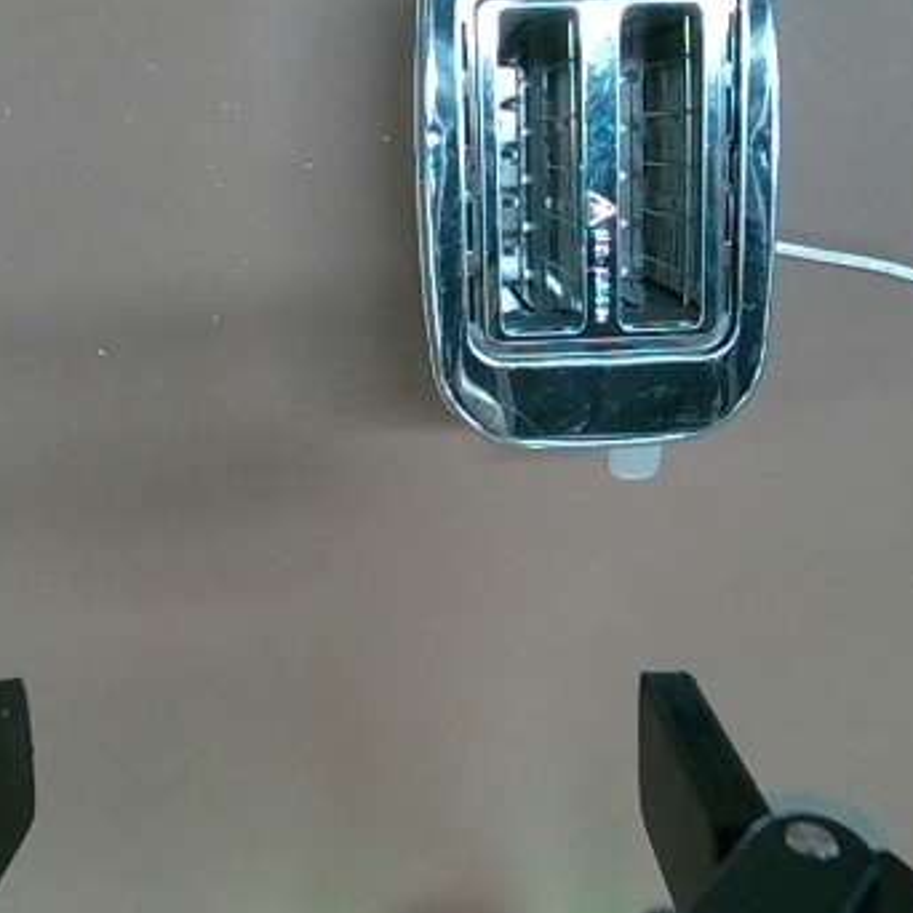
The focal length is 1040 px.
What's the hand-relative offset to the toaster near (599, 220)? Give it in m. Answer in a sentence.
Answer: The move is 0.099 meters to the right, 0.069 meters up and 0.300 meters forward.
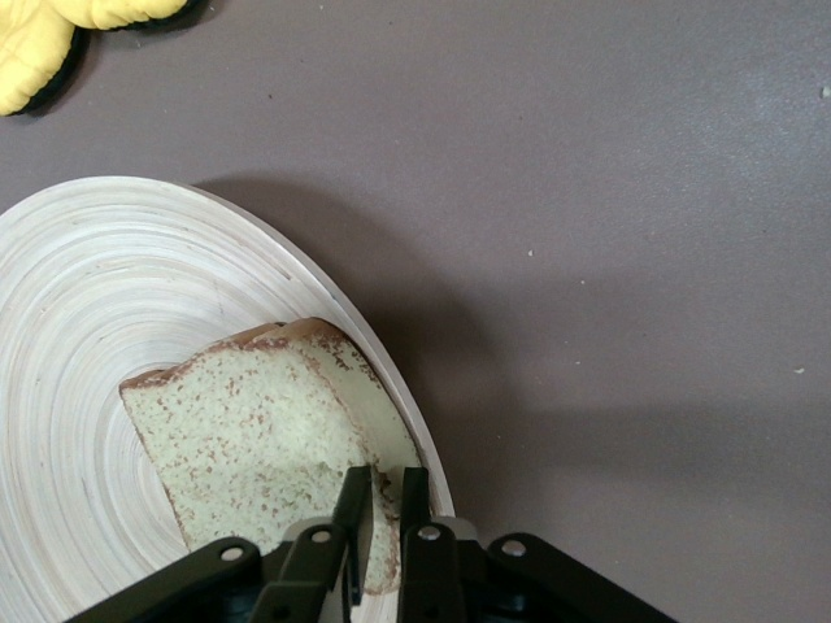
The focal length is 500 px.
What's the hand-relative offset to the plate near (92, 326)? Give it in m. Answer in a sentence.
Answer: The move is 0.144 meters to the left, 0.045 meters up and 0.081 meters forward.
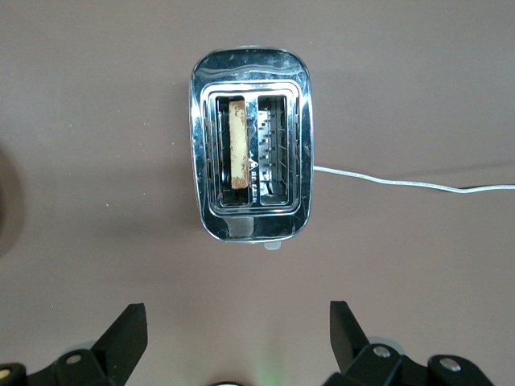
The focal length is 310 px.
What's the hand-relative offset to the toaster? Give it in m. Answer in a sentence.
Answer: The move is 0.002 meters to the right, 0.094 meters up and 0.249 meters forward.
